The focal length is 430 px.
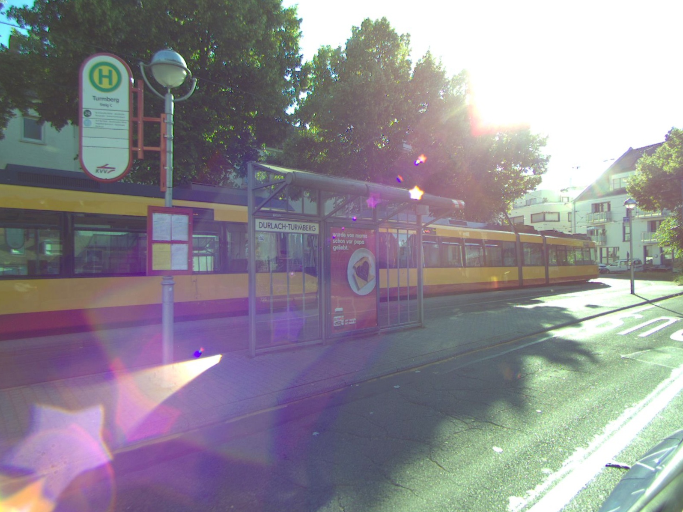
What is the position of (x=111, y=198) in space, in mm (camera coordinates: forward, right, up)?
(8813, -4979, 1191)

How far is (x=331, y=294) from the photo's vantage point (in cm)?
697

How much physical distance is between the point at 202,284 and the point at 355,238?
471 centimetres

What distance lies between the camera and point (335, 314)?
711cm

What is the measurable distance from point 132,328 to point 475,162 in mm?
22863

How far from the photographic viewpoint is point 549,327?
9.45 metres

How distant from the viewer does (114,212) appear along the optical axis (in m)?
8.89

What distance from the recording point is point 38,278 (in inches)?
308

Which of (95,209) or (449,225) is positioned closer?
(95,209)

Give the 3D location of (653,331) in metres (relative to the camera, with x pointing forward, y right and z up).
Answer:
(9.00, 6.19, -1.44)

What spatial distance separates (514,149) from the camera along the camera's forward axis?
85.0ft

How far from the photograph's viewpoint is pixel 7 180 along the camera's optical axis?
765cm

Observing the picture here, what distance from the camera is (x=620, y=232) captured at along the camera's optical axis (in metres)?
60.7

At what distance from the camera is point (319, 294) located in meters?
6.93

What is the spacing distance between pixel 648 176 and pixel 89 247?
37.9 m

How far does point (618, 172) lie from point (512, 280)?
51.2 meters

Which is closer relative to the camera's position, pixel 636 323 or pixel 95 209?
pixel 95 209

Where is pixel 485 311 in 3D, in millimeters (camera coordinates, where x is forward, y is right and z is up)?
(11320, 3695, -1376)

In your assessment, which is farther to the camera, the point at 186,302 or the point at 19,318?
the point at 186,302

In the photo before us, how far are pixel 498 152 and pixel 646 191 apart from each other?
18.1m

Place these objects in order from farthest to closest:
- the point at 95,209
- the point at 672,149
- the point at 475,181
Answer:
the point at 672,149 → the point at 475,181 → the point at 95,209

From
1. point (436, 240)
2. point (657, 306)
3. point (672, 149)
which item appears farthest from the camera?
point (672, 149)

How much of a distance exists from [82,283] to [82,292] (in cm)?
19
